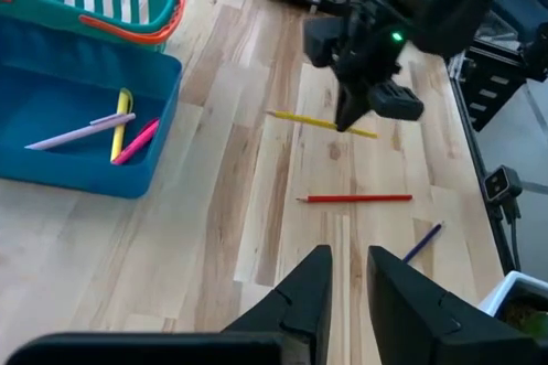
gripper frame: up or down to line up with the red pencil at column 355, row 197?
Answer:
down
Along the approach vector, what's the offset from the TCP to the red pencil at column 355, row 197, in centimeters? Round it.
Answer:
37 centimeters
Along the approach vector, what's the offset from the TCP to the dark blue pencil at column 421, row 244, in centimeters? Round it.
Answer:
34 centimeters
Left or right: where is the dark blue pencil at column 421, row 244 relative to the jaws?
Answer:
right
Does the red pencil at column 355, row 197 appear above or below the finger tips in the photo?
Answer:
above
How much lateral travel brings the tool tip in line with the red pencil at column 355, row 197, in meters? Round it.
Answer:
0.03 meters right
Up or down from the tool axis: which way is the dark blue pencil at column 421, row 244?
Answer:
down
